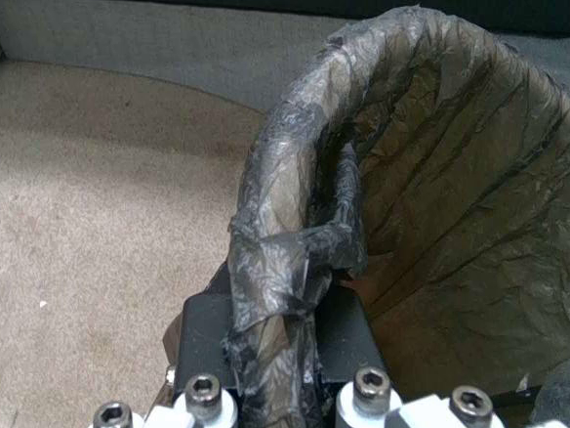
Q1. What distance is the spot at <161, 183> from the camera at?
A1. about 0.696 m

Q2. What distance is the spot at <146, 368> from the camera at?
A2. about 0.547 m

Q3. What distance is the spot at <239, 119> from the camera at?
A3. about 0.767 m

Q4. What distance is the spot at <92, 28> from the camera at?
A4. about 0.763 m

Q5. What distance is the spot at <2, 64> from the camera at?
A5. about 0.838 m

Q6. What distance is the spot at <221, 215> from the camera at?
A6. about 0.664 m

